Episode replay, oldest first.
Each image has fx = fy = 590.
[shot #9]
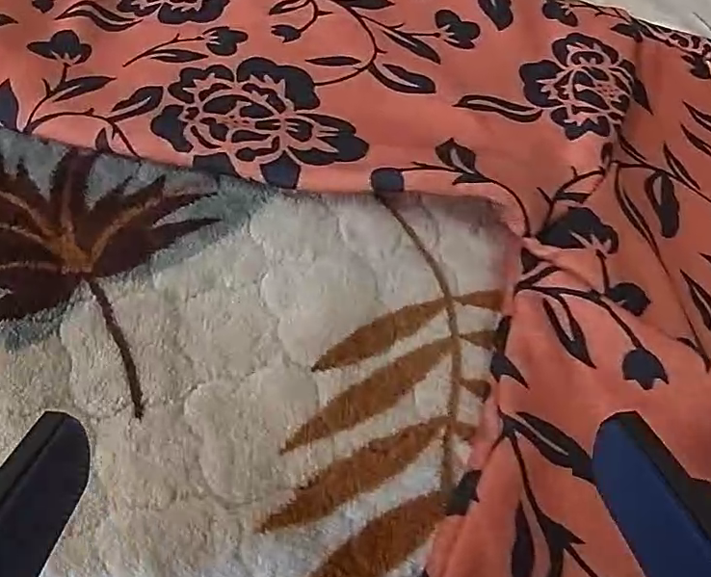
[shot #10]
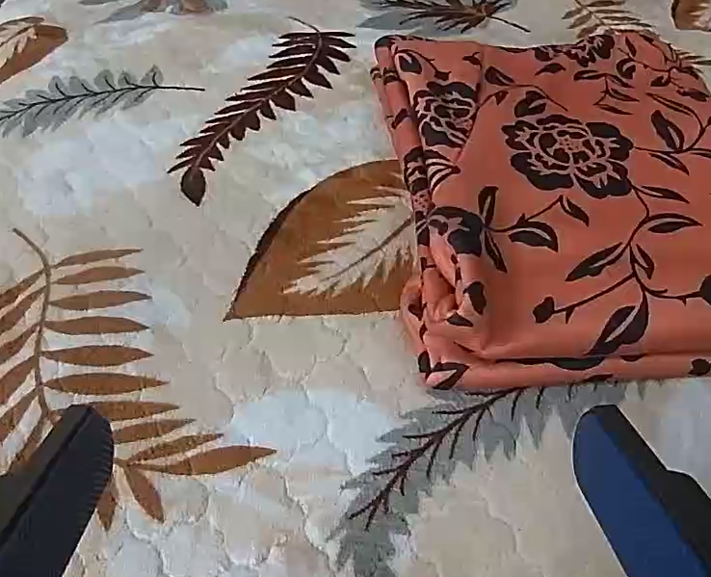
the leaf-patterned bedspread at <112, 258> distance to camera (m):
0.303
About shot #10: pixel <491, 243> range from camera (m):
0.256
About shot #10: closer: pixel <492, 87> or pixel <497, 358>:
pixel <497, 358>
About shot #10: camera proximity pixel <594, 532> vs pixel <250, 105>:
pixel <594, 532>
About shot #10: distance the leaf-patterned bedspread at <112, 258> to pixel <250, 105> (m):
0.159
